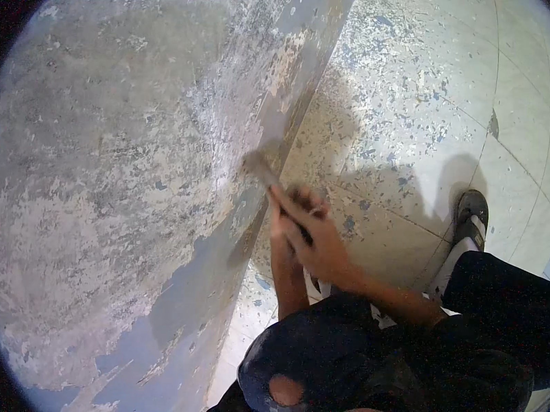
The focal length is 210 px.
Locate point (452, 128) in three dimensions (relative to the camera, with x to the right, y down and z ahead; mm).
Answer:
(390, -179, 323)

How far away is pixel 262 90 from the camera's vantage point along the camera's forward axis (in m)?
0.235

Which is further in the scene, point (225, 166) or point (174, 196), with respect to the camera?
point (225, 166)

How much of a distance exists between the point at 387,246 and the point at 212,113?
44.9 cm

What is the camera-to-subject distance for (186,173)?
0.185 metres

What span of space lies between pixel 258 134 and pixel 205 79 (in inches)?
5.85

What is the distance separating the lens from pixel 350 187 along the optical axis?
0.440 m

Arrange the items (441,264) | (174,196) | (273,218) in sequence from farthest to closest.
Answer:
(441,264) > (273,218) > (174,196)

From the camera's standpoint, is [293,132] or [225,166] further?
[293,132]

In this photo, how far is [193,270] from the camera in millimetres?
277

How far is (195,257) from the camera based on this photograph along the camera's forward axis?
26.7cm

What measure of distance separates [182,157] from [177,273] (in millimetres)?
146

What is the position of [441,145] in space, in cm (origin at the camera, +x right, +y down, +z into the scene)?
(36.4, -13.8, 34.5)

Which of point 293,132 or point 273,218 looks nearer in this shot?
point 273,218

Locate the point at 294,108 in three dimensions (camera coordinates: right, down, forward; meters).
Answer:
(0.034, -0.181, 0.363)

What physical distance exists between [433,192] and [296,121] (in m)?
0.345

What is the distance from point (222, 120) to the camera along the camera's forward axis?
20.0 centimetres

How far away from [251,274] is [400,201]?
43.5 cm

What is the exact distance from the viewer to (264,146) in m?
0.326

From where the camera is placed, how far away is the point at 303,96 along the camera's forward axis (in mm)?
368

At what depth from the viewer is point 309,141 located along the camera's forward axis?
445mm

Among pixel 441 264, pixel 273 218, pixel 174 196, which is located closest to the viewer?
pixel 174 196

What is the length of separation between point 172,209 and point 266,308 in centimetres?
52.2
